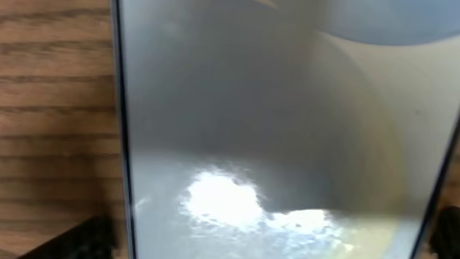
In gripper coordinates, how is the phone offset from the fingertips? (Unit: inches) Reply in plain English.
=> 0.4 inches right, 1.5 inches up and 0.1 inches back in the gripper frame.
